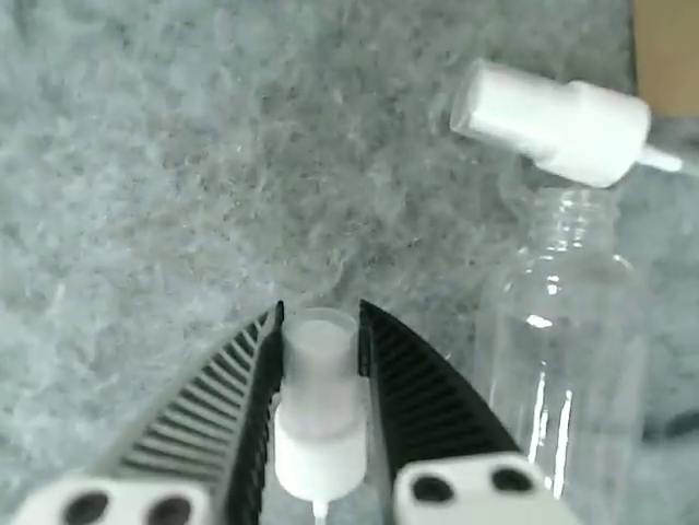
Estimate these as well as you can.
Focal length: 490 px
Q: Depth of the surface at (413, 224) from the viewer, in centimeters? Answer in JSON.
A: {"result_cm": 13.4}
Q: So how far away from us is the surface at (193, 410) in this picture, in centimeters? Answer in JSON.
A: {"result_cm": 9.4}
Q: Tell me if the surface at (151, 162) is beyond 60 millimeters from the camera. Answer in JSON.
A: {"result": true}
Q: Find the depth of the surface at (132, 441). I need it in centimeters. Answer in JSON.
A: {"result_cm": 8.6}
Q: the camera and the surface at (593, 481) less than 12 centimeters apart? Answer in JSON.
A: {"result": false}
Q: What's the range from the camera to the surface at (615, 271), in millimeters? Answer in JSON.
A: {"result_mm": 138}
